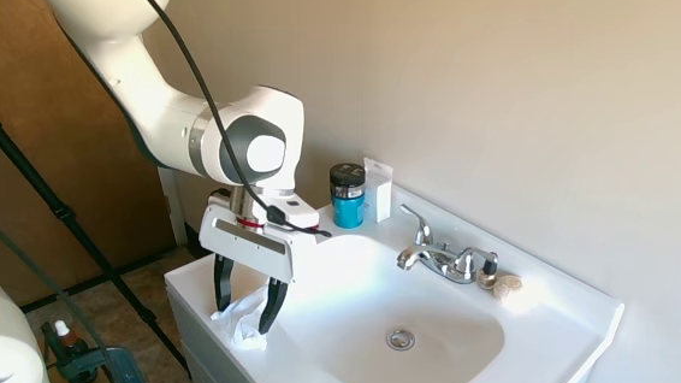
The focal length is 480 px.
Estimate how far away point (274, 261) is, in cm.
66.7
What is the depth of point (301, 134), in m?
0.664
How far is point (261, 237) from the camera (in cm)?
67.9
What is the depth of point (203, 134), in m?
0.547
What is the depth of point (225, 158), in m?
0.545
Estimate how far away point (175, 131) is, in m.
0.563
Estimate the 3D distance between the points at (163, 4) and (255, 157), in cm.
19.4
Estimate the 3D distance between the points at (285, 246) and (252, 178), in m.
0.116
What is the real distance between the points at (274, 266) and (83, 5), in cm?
37.9
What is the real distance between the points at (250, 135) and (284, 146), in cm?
6.5
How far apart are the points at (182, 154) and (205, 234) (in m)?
0.193
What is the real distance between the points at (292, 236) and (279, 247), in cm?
3.8
